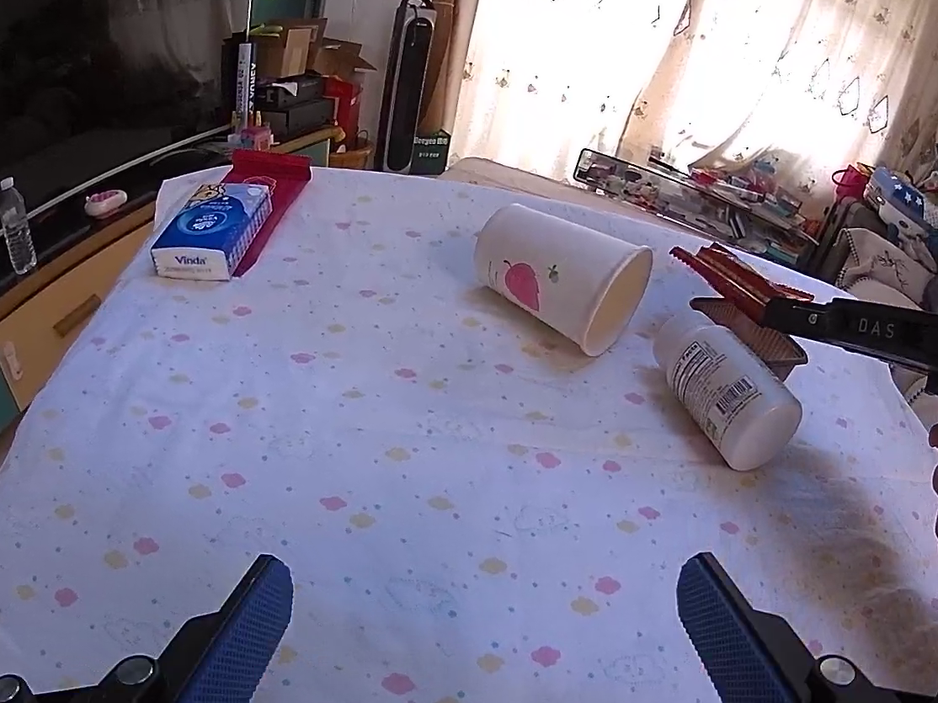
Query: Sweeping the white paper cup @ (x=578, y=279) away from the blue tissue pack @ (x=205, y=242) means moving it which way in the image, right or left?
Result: right
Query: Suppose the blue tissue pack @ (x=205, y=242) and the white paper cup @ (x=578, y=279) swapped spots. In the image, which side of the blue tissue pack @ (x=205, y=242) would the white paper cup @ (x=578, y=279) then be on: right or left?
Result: left
